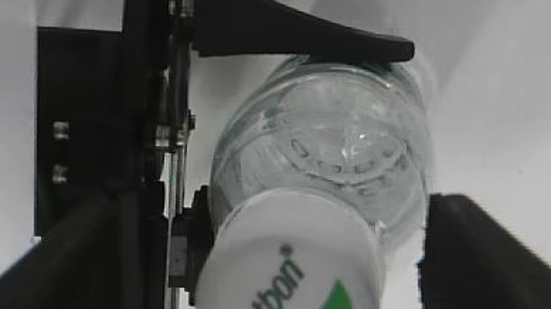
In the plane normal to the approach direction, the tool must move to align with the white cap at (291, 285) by 0.3 cm right and 0.1 cm down.
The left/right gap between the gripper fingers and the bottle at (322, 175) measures 1.2 cm right.
